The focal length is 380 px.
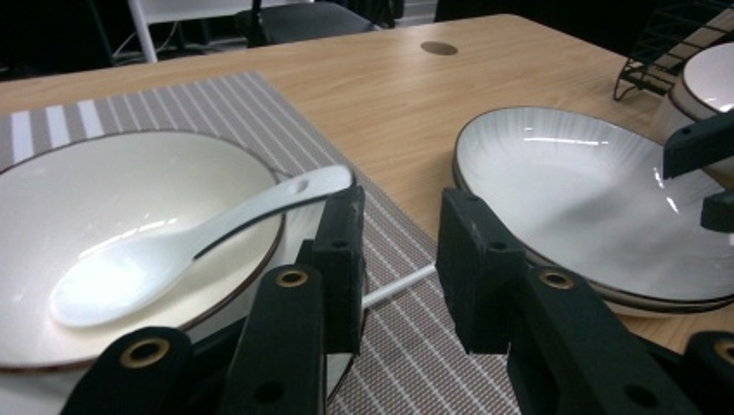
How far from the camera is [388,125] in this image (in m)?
0.34

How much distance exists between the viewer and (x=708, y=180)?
249mm

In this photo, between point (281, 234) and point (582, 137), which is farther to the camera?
point (582, 137)

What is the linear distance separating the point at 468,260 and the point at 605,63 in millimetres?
565

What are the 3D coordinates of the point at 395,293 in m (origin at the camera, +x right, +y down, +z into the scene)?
(0.016, 0.047, 0.207)

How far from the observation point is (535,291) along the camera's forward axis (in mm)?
67

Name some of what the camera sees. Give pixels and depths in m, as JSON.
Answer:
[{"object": "bowl", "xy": [130, 227], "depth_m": 0.174}, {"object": "white spoon", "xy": [180, 251], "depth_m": 0.155}]

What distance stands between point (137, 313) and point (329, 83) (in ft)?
1.01

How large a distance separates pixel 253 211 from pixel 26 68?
1.88 meters

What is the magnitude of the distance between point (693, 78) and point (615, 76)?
231 mm

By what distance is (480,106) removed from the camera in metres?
0.38

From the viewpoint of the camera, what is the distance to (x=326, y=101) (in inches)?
14.34

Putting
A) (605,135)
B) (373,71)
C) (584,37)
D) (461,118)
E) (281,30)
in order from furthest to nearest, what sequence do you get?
1. (584,37)
2. (281,30)
3. (373,71)
4. (461,118)
5. (605,135)

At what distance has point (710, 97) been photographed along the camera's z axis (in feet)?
0.84

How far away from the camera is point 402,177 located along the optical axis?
0.936 feet

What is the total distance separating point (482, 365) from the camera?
181 millimetres

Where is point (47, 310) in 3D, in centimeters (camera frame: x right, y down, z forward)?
(-11.9, 3.8, 13.9)

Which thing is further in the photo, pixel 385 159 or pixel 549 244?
pixel 385 159
